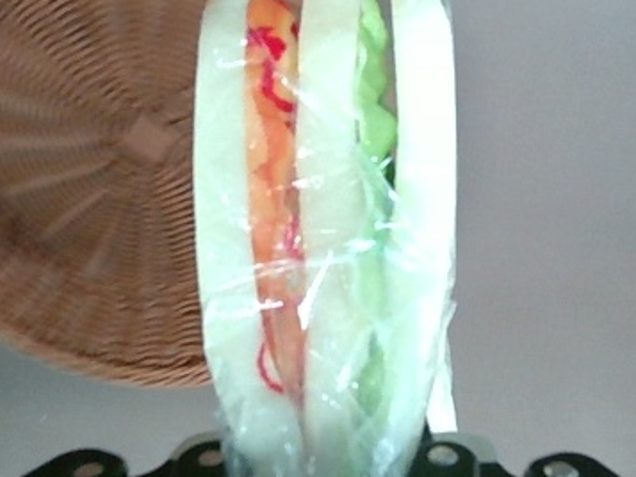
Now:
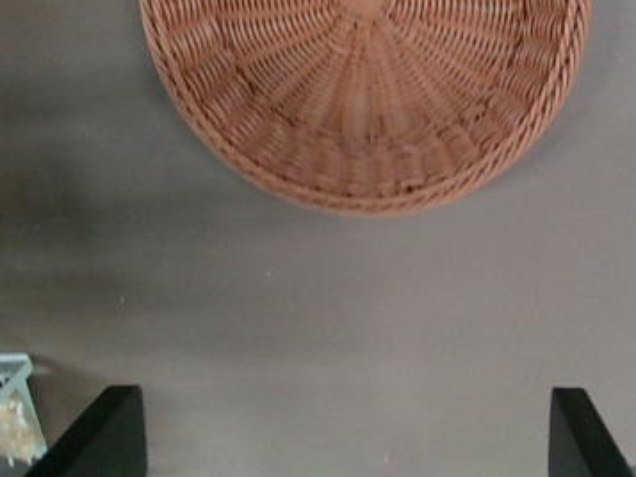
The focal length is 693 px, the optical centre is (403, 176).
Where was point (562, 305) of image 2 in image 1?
hidden
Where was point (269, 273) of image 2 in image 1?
[45, 416]
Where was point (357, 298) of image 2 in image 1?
[147, 448]
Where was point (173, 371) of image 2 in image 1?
out of view
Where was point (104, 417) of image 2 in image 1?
on the gripper
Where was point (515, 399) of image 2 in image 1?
out of view
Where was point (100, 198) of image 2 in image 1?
out of view
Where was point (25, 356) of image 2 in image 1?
out of view
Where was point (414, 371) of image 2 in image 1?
out of view
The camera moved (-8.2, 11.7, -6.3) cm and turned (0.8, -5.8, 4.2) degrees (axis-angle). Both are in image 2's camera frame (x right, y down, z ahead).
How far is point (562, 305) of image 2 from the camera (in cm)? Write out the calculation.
In image 1: hidden, so can't triangulate
Depth by eye ≈ 57.1 cm
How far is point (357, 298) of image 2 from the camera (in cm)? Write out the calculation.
In image 1: (147, 448)
Lens distortion: small
Without the rotation = (147, 448) rotated by (-0.8, 5.8, -4.2) degrees = (243, 466)
Disparity in y = 466 − 298 = 168 px
Pixels from centre = 466 − 176 = 290 px
Depth = (focal length × move down − pixels from centre × move ahead) ÷ disparity = (693 × 11.7 − 290 × (-6.3)) ÷ 168 = (8108.1 − (-1827)) ÷ 168 = 9935.1 ÷ 168 = 59.1 cm
